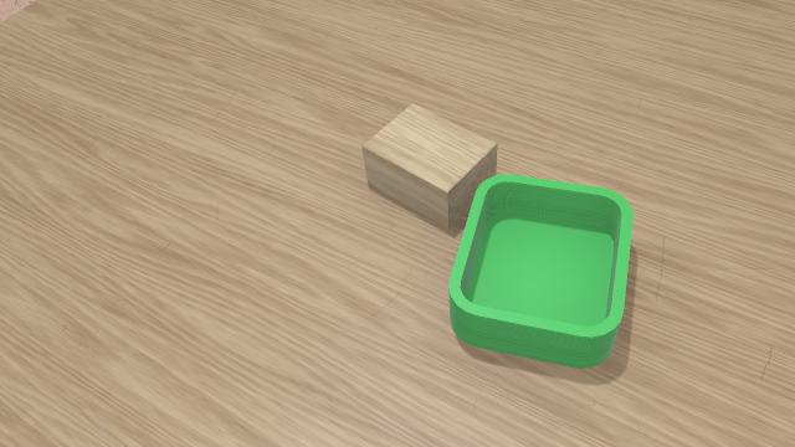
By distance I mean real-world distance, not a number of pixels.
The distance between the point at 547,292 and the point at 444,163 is 9 cm.
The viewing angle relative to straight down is 41 degrees.
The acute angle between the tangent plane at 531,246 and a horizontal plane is 0 degrees.
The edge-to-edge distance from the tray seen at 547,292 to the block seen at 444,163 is 1 cm.
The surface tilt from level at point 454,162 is 0 degrees.
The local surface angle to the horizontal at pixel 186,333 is 0 degrees.
